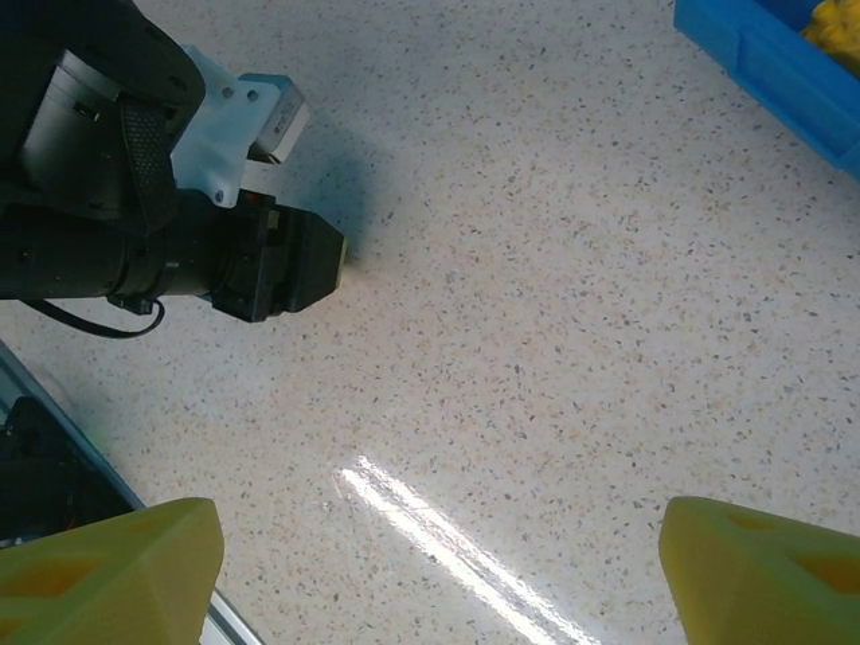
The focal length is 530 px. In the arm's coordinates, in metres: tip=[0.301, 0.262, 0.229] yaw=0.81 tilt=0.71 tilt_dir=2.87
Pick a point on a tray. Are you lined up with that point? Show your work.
Tray: at (754, 53)
Going straight down, the gripper lands at: (586, 445)
Gap right in the picture ~ 0.091 m
Gap up in the picture ~ 0.179 m
Picture right, in the arm's axes = (cos(yaw), sin(yaw)) = (cos(0.81), sin(0.81)) = (0.689, 0.724)
Picture up, in the arm's axes = (-sin(yaw), cos(yaw)) = (-0.724, 0.689)
Move = gap right * picture right + gap up * picture up = 0.091 * (0.689, 0.724) + 0.179 * (-0.724, 0.689) = (-0.067, 0.189) m
Goal = tip + move = (0.301, 0.262) + (-0.067, 0.189) = (0.234, 0.451) m
Distance to move = sqrt((-0.067)**2 + 0.189**2) = 0.201 m
Lined up (within 0.02 m)? 0.201 >= 0.02, so no
